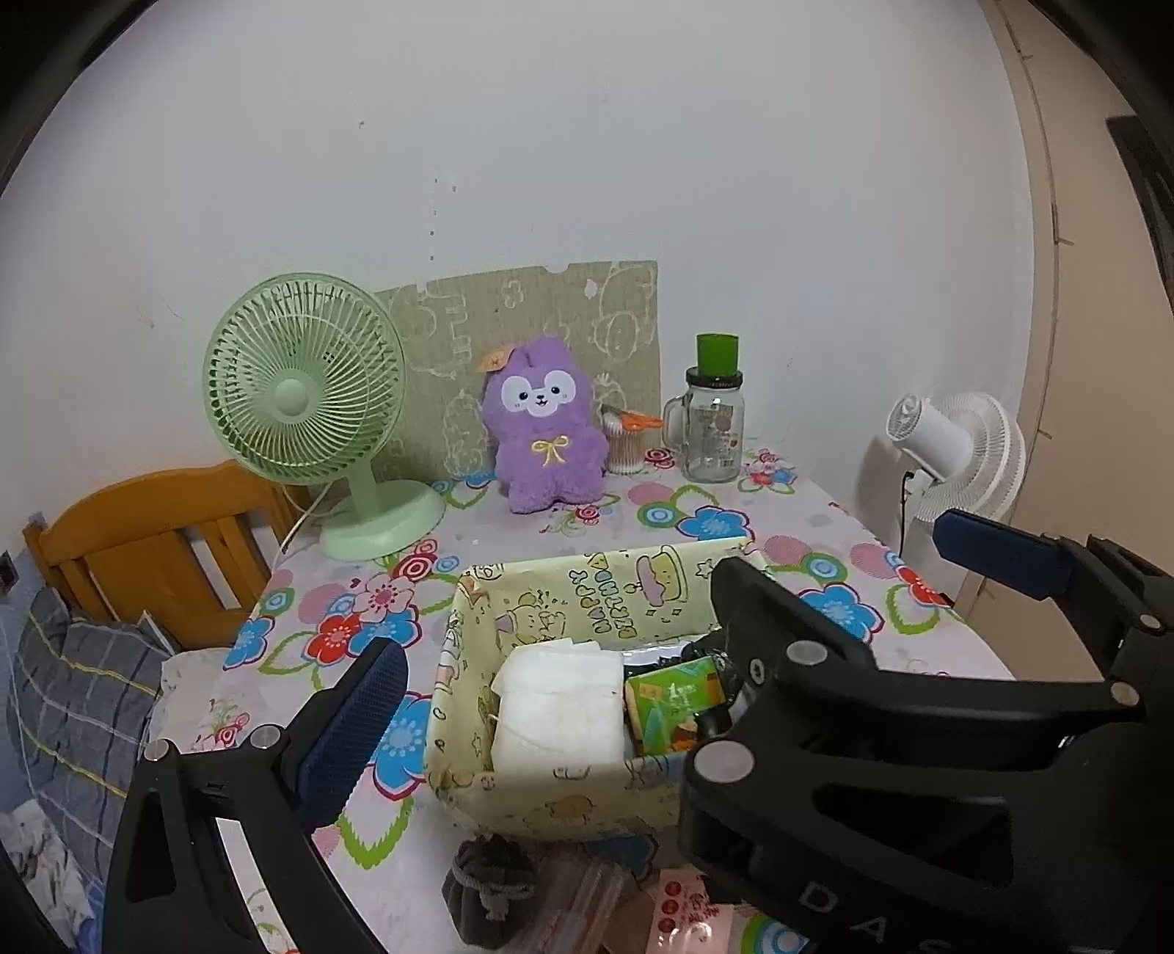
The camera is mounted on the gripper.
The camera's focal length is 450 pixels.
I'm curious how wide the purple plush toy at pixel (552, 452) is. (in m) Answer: About 0.121 meters across.
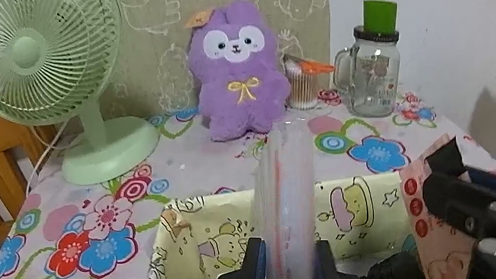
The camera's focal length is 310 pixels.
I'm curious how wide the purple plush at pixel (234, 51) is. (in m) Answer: About 0.116 meters across.
